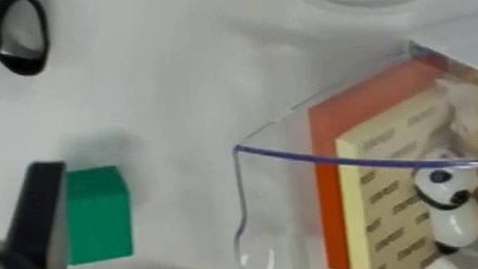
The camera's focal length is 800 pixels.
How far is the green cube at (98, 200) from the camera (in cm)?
33.7
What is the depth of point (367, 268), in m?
0.33
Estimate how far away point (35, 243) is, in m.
0.13
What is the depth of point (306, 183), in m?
0.38
